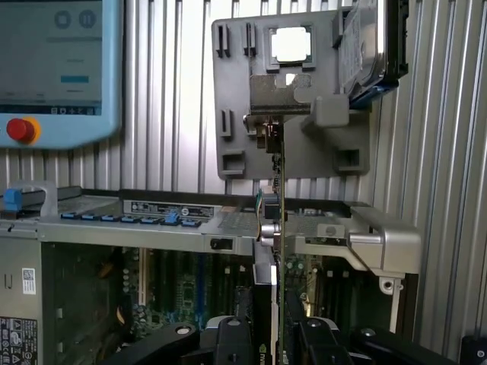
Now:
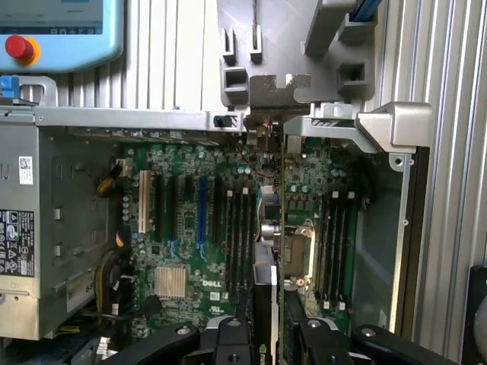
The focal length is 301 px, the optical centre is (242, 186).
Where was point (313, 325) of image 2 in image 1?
on the gripper
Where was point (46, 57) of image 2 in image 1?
[47, 136]
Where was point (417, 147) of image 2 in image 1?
[406, 274]
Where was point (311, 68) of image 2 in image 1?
[307, 146]
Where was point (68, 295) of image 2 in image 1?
out of view
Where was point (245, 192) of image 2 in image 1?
[242, 270]
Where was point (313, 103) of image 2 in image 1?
[308, 178]
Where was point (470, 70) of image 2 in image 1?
[462, 148]
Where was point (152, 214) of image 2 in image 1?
[152, 284]
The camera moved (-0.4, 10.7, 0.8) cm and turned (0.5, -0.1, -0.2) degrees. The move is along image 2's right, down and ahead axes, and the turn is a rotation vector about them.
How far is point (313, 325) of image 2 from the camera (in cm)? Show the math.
In image 1: it moves with the camera, so can't triangulate
Depth ≈ 9.6 cm
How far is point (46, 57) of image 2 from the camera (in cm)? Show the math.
In image 1: (47, 136)
Lens distortion: small
With the camera's turn undone = (47, 136) rotated by (-0.5, 0.1, 0.2) degrees = (48, 138)
Shift in y = 138 - 57 = 81 px
Pixels from centre = 138 - 186 = -48 px
Depth = (focal length × move down - pixels from centre × move ahead) / shift = (301 × 10.7 - (-48) × 0.8) / 81 = (3220.7 - (-38.4)) / 81 = 3259.1 / 81 = 40.2 cm
